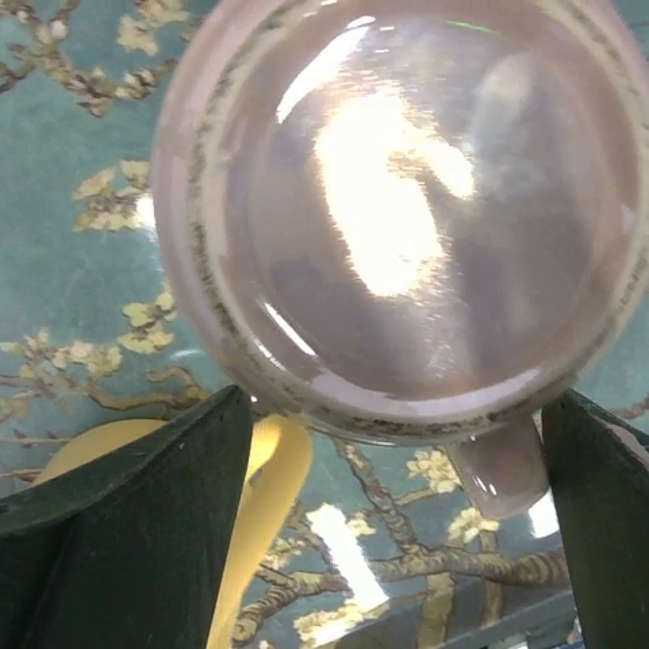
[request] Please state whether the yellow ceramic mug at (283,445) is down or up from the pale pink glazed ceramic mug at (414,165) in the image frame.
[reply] Down
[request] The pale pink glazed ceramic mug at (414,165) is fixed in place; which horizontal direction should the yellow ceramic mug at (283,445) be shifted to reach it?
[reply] Right
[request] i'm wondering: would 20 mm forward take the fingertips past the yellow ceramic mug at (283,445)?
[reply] Yep
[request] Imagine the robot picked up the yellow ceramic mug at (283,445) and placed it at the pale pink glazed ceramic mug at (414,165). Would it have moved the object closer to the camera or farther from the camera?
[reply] Closer
